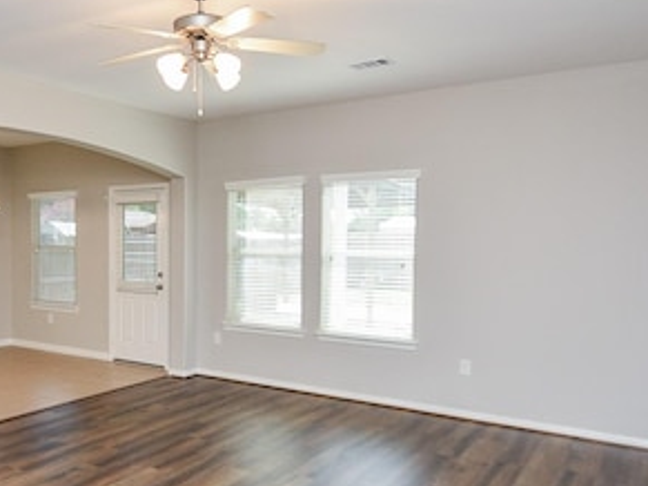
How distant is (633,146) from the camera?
5.00m

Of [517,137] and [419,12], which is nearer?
[419,12]

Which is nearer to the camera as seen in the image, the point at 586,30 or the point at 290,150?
the point at 586,30

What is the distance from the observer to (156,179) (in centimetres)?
699

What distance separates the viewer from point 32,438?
13.7 feet

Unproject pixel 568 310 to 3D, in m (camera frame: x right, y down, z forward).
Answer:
(1.74, 0.52, 5.16)

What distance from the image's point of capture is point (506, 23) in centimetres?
397

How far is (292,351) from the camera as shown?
6121 millimetres

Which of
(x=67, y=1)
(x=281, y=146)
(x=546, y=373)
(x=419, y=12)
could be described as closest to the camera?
(x=67, y=1)

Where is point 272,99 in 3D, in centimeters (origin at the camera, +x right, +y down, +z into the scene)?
(-50, -127, 562)

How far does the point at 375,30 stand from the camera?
12.8 feet

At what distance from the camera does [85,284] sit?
24.5ft

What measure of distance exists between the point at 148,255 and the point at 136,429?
2931 millimetres

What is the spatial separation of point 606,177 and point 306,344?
109 inches

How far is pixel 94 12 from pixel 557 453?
4.17 meters

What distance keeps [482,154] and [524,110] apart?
43 cm

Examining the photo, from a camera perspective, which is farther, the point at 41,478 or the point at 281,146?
the point at 281,146

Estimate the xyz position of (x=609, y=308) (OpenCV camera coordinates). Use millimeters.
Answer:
(1968, 487, 5052)

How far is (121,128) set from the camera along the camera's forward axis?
18.1 ft

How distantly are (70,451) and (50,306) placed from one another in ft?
14.1

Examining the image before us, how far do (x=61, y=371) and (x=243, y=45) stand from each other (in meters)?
4.96

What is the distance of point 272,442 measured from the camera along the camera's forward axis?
176 inches

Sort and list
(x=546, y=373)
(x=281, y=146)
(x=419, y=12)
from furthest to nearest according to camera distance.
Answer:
(x=281, y=146) → (x=546, y=373) → (x=419, y=12)
